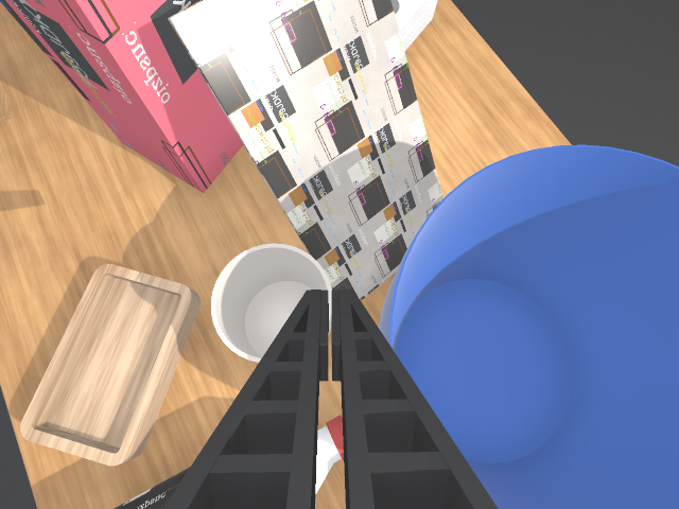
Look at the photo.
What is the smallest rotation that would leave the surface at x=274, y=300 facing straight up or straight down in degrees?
0
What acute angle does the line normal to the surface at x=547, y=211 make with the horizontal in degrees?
7
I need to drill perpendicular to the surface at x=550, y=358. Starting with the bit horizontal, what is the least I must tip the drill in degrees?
90
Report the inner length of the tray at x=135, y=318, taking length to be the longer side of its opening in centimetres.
13.1
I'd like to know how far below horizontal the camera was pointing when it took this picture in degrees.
72
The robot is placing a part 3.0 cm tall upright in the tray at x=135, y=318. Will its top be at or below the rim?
no
